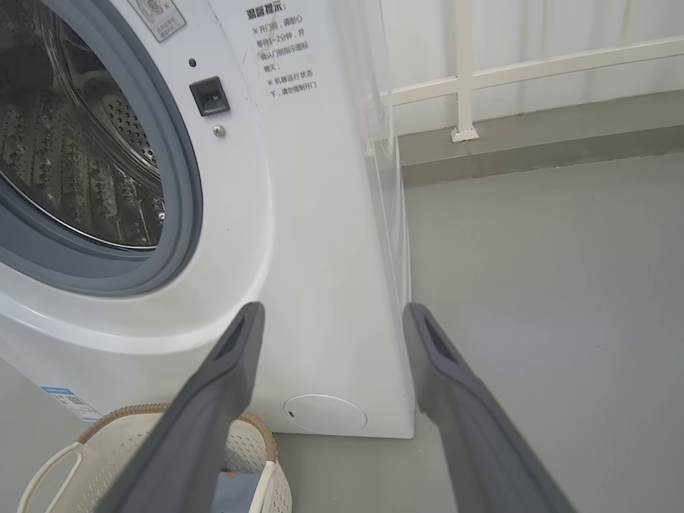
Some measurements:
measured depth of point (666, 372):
17.9 in
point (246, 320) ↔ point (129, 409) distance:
17.4 in
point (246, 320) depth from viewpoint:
3.5 in
